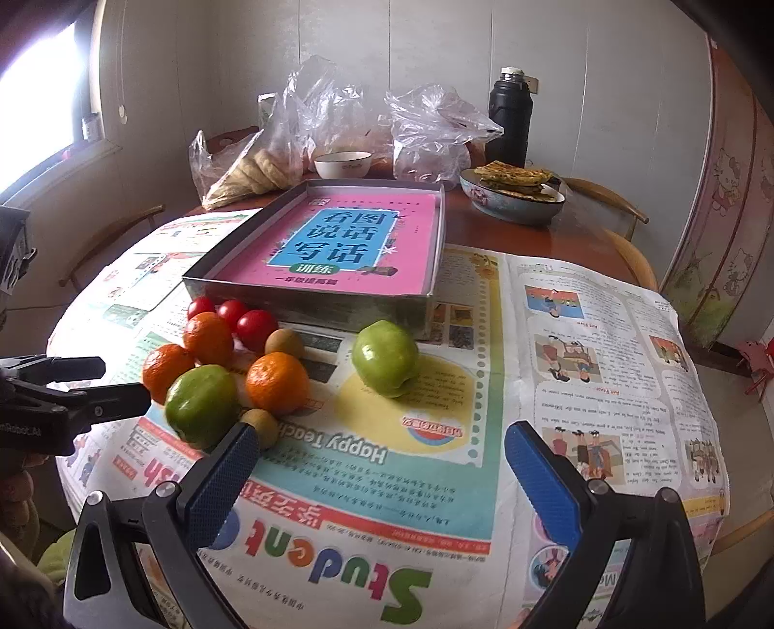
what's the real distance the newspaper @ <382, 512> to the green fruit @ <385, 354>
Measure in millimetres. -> about 85 millimetres
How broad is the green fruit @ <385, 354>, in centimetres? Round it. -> about 4 centimetres
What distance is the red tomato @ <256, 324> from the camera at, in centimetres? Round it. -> about 20 centimetres
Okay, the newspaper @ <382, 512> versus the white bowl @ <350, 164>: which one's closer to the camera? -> the newspaper
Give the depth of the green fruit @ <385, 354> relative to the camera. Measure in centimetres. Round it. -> about 16 centimetres
